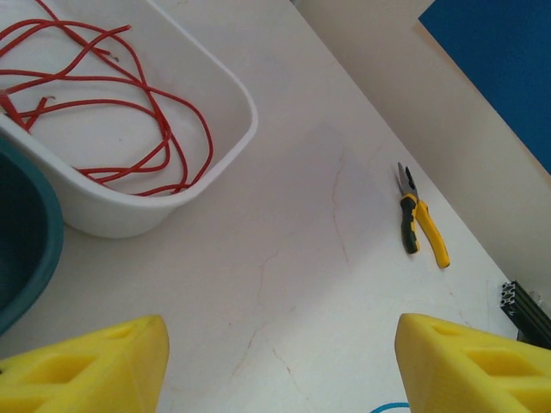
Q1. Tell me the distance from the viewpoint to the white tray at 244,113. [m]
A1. Relative to the camera, the white tray at 244,113 sits at a depth of 0.262 m.

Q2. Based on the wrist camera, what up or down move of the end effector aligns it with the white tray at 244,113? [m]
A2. In the wrist view, the vertical jog that puts the tool tip in line with the white tray at 244,113 is 0.023 m up.

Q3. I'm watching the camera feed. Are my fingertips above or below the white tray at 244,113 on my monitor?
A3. The fingertips appear below the white tray at 244,113 in the image.

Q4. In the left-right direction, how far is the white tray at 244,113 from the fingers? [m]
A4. To be in line with the white tray at 244,113, the fingertips should slide 0.027 m to the left.

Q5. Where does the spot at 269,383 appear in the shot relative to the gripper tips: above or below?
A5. The spot at 269,383 appears below the gripper tips in the shot.

